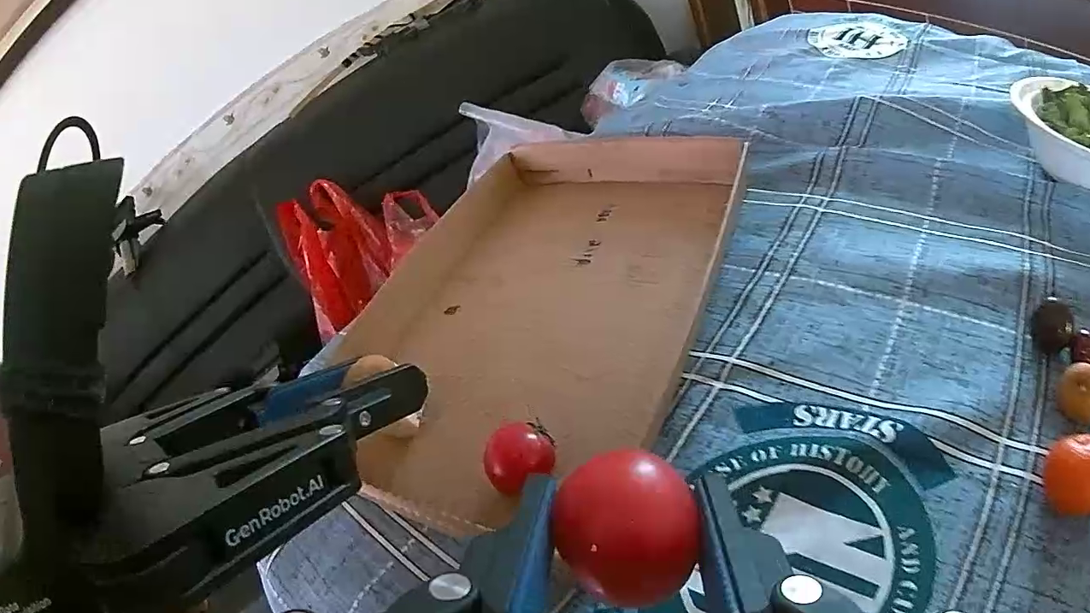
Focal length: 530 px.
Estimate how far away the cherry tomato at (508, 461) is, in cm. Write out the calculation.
Real size ≈ 3.4 cm
Opposite edges: (486, 476), (548, 435)
Size in pixels = sqrt((548 - 486)^2 + (476 - 435)^2) = 74 px
Distance = focal length * real size / size in pixels = 530 * 3.4 / 74 = 24.4 cm
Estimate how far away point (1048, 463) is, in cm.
15.5
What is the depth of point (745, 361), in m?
0.258
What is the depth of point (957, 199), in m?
0.289
